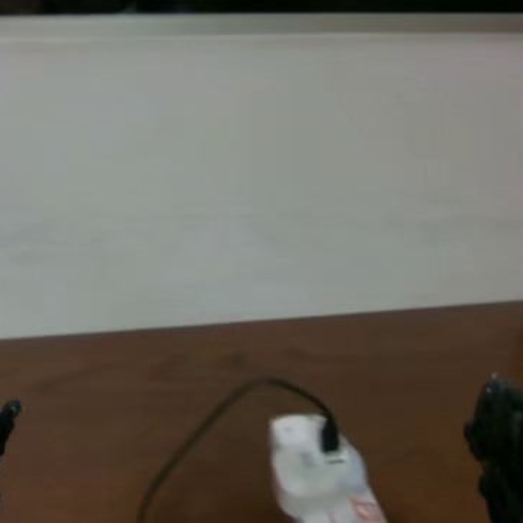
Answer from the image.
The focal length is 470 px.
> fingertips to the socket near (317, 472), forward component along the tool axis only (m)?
Measured along the approach axis, the fingertips are short of the socket near (317, 472) by 0.189 m.
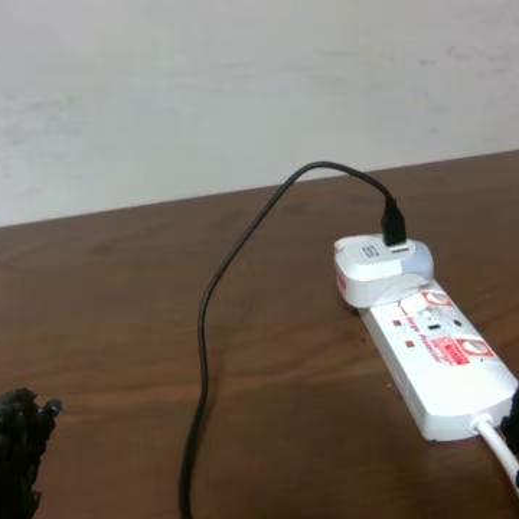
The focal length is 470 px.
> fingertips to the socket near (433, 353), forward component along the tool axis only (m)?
Measured along the approach axis, the fingertips are short of the socket near (433, 353) by 0.175 m.
